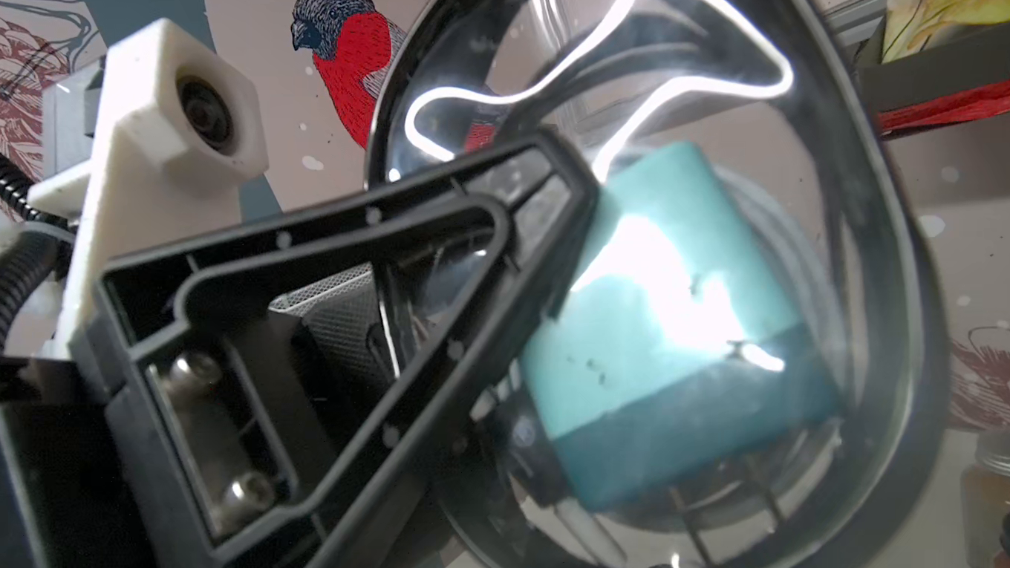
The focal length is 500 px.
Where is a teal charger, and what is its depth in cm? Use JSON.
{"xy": [673, 370], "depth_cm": 7.2}
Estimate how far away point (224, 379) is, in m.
0.085
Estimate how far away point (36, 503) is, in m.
0.066
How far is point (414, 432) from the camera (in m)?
0.073
